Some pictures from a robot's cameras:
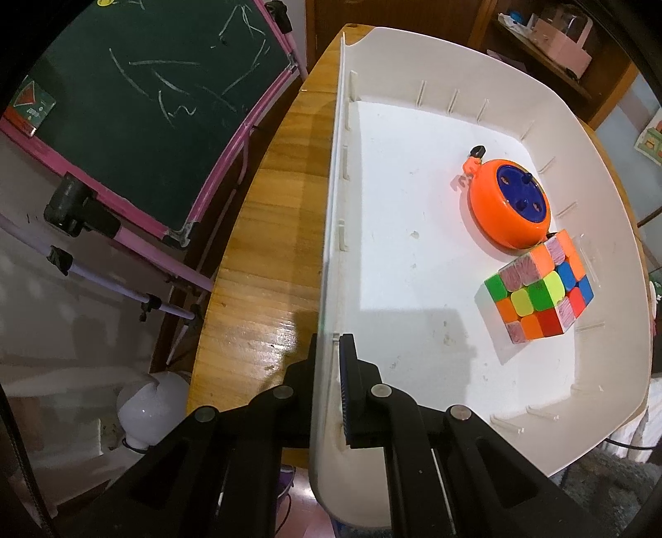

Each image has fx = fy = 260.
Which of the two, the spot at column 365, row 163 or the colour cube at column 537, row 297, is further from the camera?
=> the spot at column 365, row 163
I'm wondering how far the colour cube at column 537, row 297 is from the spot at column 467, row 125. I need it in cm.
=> 20.2 cm
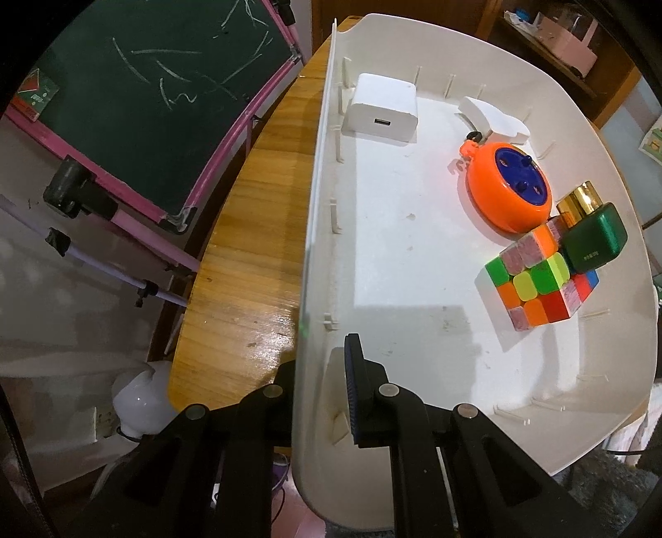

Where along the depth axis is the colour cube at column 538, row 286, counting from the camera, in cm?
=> 11.5 cm
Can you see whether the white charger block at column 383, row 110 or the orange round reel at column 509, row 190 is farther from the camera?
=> the white charger block
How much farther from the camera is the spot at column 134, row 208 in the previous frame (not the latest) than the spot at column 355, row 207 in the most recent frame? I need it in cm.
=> 7.4 cm
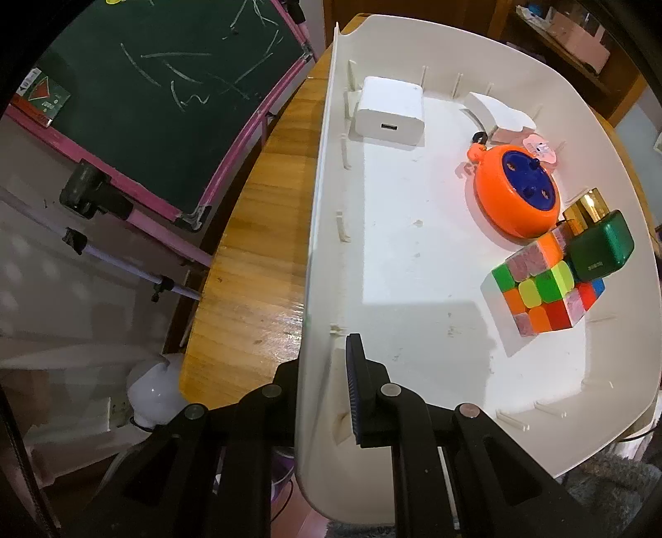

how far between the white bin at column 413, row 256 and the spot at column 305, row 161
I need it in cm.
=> 11.3 cm
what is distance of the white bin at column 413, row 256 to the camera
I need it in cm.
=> 16.0 cm
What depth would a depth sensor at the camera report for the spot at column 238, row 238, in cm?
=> 17.5 cm
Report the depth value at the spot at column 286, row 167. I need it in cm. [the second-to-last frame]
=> 18.0 cm
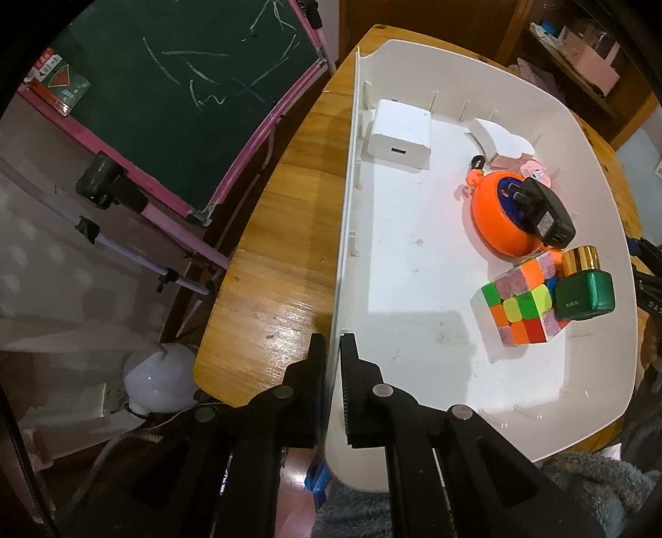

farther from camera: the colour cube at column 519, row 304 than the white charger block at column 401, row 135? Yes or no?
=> no
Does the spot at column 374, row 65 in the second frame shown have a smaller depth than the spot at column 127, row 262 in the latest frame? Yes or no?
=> yes
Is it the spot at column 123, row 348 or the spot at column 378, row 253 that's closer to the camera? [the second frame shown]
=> the spot at column 378, row 253
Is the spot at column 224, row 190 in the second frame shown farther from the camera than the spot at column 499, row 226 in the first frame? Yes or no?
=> yes
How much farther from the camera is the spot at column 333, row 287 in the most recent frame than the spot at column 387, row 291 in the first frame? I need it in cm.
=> 2.7 cm
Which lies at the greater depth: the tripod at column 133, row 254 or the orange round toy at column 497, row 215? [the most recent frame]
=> the tripod
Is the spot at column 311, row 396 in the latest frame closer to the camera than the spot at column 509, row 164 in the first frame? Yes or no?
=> yes
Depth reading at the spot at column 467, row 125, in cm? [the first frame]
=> 21.1 cm
